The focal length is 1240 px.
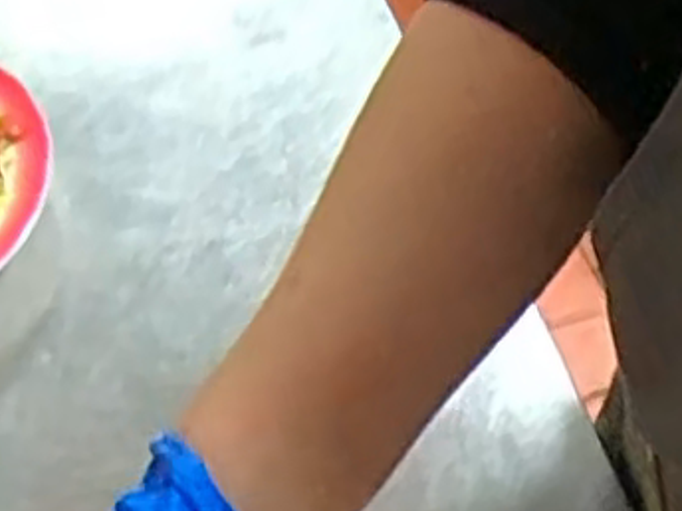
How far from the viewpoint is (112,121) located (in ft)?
1.991

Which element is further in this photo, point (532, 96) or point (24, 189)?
point (24, 189)

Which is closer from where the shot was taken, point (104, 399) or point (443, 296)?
point (443, 296)

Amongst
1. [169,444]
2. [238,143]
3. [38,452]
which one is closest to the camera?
[169,444]

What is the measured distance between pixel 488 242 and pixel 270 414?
0.256 feet

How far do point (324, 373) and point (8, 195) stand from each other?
10.83 inches

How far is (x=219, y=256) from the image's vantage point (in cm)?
56.9

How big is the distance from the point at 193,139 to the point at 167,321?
101 mm

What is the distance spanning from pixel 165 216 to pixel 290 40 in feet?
0.404

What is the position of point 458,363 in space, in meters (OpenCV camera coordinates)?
(0.034, 0.031, 0.363)

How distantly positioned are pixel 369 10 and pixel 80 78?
6.08 inches

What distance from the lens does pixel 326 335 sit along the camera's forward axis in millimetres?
335

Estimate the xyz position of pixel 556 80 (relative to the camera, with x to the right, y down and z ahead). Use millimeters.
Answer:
(60, -49, 349)

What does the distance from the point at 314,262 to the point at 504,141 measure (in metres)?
0.062

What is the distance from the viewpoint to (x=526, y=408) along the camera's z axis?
50.8 cm

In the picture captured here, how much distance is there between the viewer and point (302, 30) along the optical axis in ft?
2.088

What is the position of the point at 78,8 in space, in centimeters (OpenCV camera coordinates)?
(-17.6, -16.5, 81.1)

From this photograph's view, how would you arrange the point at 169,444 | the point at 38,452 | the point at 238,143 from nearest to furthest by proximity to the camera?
the point at 169,444, the point at 38,452, the point at 238,143

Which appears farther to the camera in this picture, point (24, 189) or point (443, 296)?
point (24, 189)

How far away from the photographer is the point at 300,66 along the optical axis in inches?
24.75

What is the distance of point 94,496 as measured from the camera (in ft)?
1.680

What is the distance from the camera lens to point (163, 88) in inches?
24.55

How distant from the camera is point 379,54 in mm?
637
